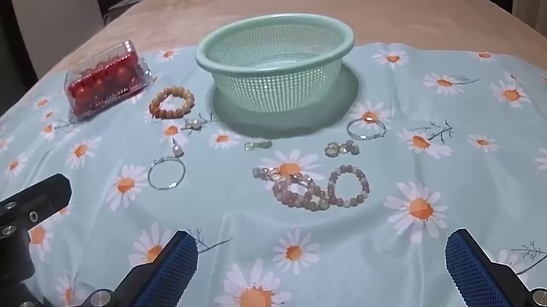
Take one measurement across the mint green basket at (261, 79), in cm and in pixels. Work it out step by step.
Real size ≈ 17.3 cm
Edges: (197, 63), (341, 63)
Size in pixels = 341 - 197 = 144 px
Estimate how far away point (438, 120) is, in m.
0.359
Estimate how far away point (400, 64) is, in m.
0.458
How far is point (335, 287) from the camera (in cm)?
22.3
